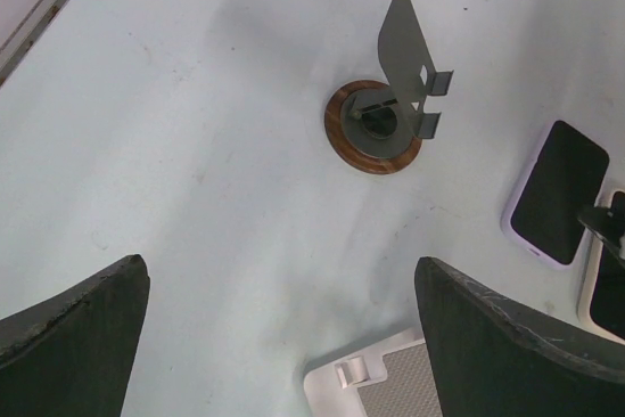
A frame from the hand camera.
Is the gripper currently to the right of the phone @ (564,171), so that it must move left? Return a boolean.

false

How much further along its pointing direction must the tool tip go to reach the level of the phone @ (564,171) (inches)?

approx. 9.8 inches

